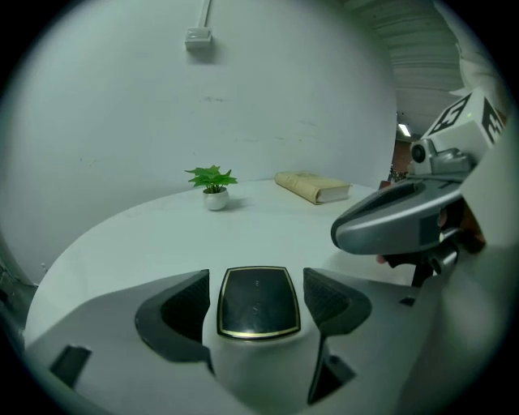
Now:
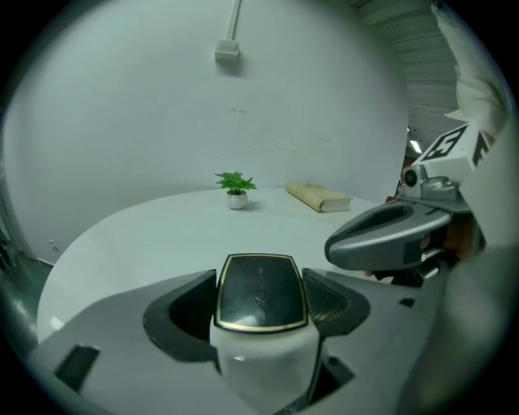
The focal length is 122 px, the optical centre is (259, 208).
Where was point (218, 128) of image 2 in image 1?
[192, 120]
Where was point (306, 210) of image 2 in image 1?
[299, 203]
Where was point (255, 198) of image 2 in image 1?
[238, 195]
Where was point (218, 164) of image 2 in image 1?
[196, 160]
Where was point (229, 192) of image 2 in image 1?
[205, 191]
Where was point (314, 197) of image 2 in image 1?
[308, 187]
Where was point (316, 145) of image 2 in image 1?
[304, 131]
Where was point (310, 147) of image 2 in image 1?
[297, 133]
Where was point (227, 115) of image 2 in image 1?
[201, 105]
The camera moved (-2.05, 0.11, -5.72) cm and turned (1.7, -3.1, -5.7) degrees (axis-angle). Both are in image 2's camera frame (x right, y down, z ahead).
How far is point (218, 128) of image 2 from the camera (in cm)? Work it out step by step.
In image 1: (192, 120)
Lens distortion: too large to triangulate
Depth: about 41.8 cm
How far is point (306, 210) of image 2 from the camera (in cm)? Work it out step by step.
In image 1: (299, 203)
Lens distortion: small
With the camera's turn undone = (299, 203) rotated by (-1.7, 3.1, 5.7) degrees = (307, 211)
Parallax in x = 307 - 306 = 1 px, too small to triangulate
Depth: about 37.3 cm
